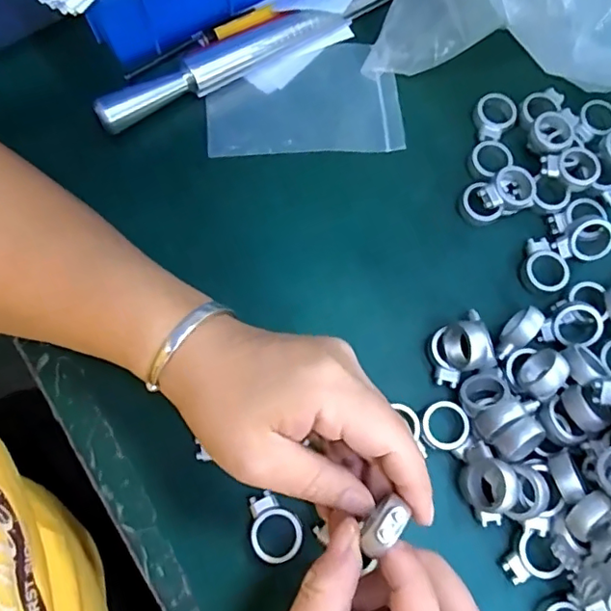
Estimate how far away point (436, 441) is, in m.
0.293
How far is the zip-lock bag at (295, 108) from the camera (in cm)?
35.3
